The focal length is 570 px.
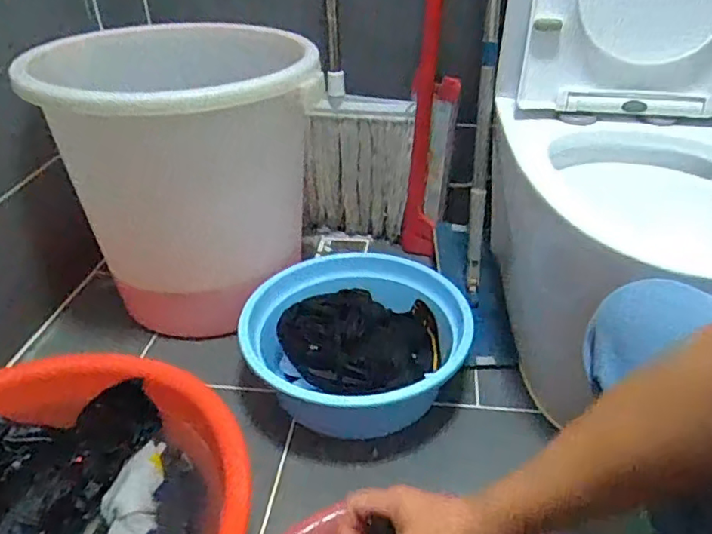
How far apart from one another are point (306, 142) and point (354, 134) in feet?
0.40

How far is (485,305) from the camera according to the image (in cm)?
112.1

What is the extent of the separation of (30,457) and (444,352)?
2.161 ft

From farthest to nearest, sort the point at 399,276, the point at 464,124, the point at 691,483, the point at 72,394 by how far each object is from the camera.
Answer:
1. the point at 464,124
2. the point at 399,276
3. the point at 72,394
4. the point at 691,483

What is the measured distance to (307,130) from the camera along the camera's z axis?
134.0cm

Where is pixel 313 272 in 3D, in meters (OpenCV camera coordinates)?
(-0.078, 0.010, 1.080)

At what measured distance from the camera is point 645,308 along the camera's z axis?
1.743 ft

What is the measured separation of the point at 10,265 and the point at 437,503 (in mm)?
951

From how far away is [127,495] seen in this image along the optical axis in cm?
72.9

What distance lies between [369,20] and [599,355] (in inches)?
37.22

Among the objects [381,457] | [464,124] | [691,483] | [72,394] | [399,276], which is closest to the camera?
[691,483]

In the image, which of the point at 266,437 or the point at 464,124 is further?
the point at 464,124

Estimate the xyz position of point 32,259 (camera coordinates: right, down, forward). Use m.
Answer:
(-0.603, -0.016, 1.109)

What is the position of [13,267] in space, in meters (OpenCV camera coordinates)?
(-0.624, 0.000, 1.087)

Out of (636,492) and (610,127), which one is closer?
(636,492)

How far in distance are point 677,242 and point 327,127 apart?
774 millimetres

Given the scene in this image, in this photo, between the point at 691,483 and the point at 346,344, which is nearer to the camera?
the point at 691,483

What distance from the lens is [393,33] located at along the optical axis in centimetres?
122.7

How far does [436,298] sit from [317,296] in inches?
8.77

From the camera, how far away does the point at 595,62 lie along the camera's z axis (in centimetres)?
91.4

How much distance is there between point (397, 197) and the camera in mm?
1377

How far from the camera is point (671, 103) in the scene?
0.93m

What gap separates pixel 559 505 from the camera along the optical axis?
428 mm
